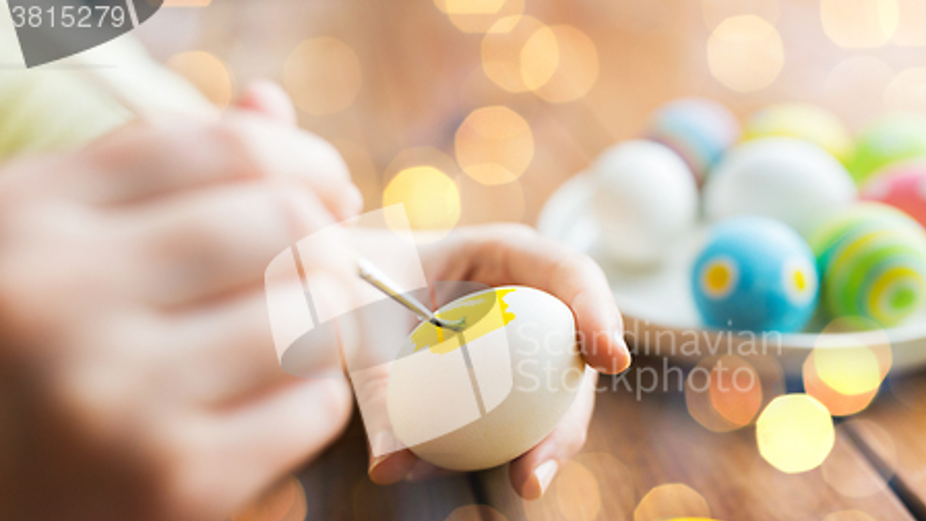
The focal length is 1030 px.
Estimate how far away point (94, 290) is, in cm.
17.7
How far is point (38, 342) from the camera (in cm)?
17.4
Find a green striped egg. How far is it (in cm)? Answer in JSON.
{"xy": [875, 263], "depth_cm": 35.5}
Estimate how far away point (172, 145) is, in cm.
18.9
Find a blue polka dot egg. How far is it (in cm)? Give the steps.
Location: (755, 276)
Edges: (695, 261), (817, 294)
Size in the image = sqrt((817 - 695)**2 + (294 - 261)**2) = 126 px
Real size ~ 4.4 cm
Distance from the camera = focal length * real size / size in the image = 1030 * 4.4 / 126 = 36.0 cm
